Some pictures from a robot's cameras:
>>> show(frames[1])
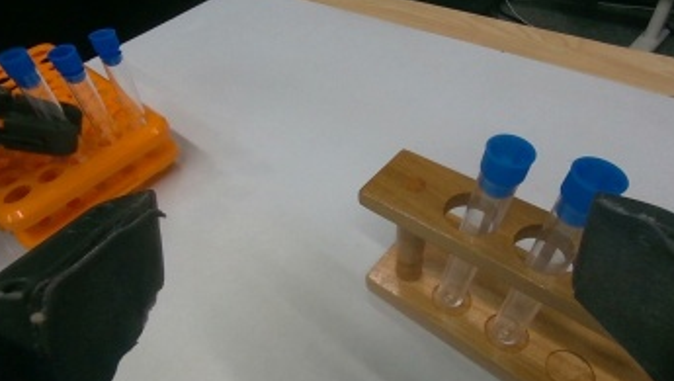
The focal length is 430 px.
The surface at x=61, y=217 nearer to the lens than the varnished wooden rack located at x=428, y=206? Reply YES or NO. NO
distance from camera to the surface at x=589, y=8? 169.5 cm
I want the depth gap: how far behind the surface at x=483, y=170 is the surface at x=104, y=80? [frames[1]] 21.0 cm
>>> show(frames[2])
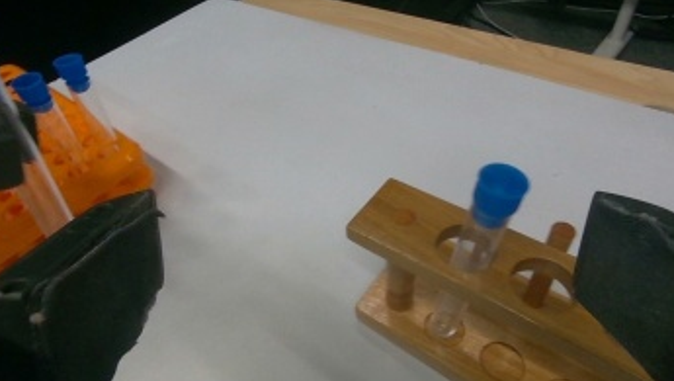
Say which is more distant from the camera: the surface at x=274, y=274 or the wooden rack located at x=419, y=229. the surface at x=274, y=274
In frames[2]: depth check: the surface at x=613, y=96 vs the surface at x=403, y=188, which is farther the surface at x=613, y=96
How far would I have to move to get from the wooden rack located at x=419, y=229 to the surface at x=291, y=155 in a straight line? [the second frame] 18.9 cm
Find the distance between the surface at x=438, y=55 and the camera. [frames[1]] 41.8 cm
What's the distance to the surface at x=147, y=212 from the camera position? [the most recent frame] 7.8 cm
